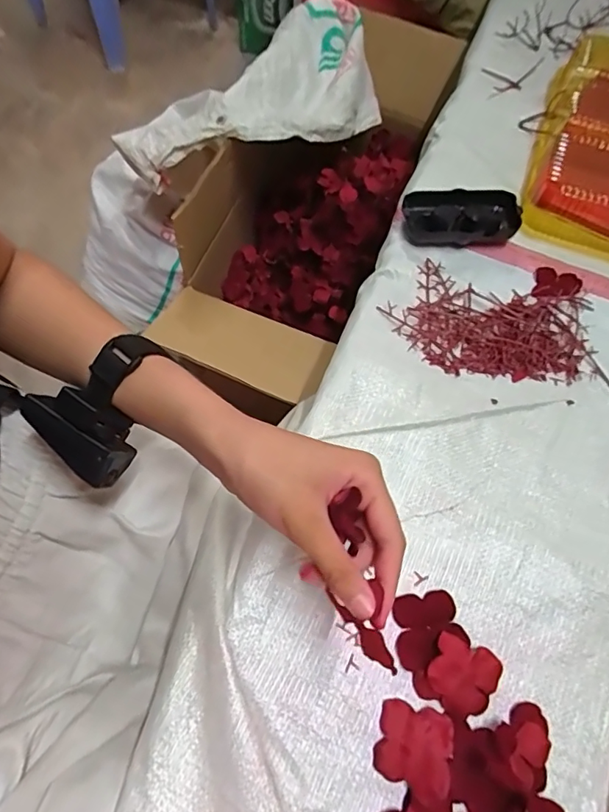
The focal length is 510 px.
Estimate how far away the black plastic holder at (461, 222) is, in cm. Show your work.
Endpoints: (402, 221), (521, 214)
True size ≈ 11.6 cm
Size in pixels = √((521 − 402)² + (221 − 214)²) = 119 px
Depth = focal length × true size / size in pixels = 510 × 11.6 / 119 = 49.7 cm
